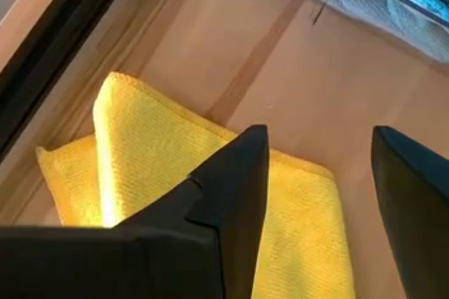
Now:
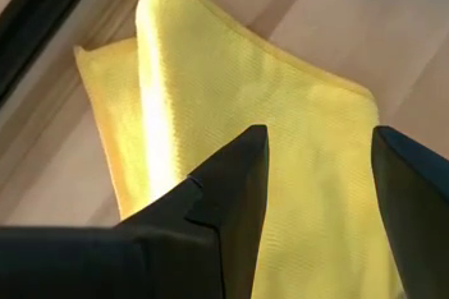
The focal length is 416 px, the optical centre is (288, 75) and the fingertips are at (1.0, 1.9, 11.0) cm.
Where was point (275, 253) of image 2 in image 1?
out of view
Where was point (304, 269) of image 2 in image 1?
out of view
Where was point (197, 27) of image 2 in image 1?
[150, 122]
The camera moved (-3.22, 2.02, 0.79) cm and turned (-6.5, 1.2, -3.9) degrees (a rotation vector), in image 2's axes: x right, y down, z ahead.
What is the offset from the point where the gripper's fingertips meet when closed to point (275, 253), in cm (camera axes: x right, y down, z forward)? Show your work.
Same point in image 1: out of view, so can't triangulate
Depth ~ 21.3 cm
Right of the camera = (x - centre x) * depth / focal length = (275 - 288) * 21.3 / 416 = -0.7 cm
Down from the camera = (y - centre y) * depth / focal length = (253 - 75) * 21.3 / 416 = 9.1 cm
From the fingertips = (right, down, depth) - fingertips = (-0.7, 9.1, 21.3) - (1.0, 1.9, 11.0) = (-1.7, 7.2, 10.3) cm
Between the fingers? no
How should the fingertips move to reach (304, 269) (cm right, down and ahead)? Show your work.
Same point in image 1: out of view, so can't triangulate
Depth ~ 21.6 cm
Right of the camera = (x - centre x) * depth / focal length = (304 - 288) * 21.6 / 416 = 0.8 cm
Down from the camera = (y - centre y) * depth / focal length = (269 - 75) * 21.6 / 416 = 10.1 cm
From the fingertips = (right, down, depth) - fingertips = (0.8, 10.1, 21.6) - (1.0, 1.9, 11.0) = (-0.2, 8.2, 10.6) cm
Between the fingers? no
